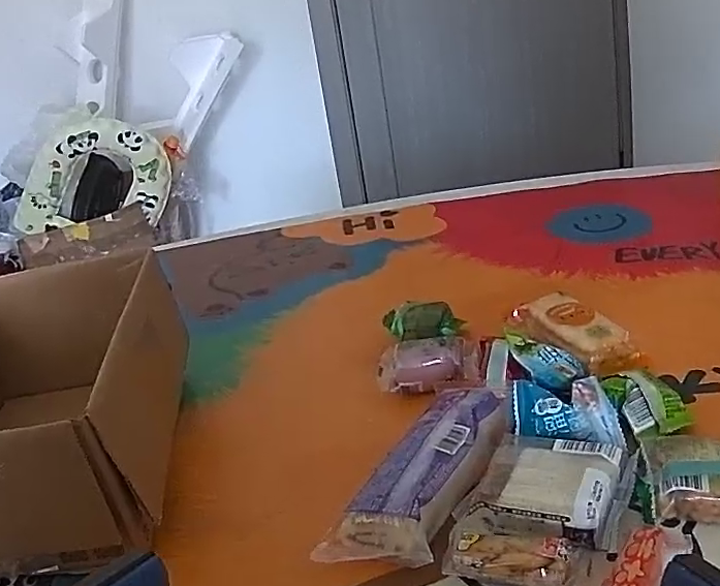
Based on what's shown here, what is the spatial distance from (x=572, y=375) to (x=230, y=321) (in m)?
0.290

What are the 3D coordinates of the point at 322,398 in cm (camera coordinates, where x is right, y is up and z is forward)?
(-2.4, -6.7, 48.9)

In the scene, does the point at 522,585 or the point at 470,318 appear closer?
the point at 522,585

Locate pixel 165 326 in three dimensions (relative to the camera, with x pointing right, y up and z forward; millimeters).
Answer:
(-124, -20, 484)

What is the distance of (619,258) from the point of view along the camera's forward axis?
59.7 centimetres

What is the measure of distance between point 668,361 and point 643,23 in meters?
1.683

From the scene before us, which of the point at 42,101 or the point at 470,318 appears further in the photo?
the point at 42,101

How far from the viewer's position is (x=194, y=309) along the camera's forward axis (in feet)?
2.107

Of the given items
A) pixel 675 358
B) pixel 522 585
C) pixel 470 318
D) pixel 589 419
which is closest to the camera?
pixel 522 585

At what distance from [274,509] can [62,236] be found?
1643 mm

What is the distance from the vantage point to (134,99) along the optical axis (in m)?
2.050

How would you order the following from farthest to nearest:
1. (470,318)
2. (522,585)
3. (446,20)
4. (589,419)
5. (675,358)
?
1. (446,20)
2. (470,318)
3. (675,358)
4. (589,419)
5. (522,585)

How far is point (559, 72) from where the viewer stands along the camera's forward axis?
6.795ft

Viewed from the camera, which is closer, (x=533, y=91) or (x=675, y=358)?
(x=675, y=358)

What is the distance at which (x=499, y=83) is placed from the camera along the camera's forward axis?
2079 millimetres

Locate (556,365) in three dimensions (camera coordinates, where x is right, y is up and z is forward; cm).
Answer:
(11.3, -4.1, 43.5)

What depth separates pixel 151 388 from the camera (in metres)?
0.426

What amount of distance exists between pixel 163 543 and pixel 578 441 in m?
0.227

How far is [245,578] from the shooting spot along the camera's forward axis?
1.178 ft

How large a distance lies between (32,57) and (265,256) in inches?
64.91

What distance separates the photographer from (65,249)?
1879 mm

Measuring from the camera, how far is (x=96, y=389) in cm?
35.3

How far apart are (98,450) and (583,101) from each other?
2.023 meters
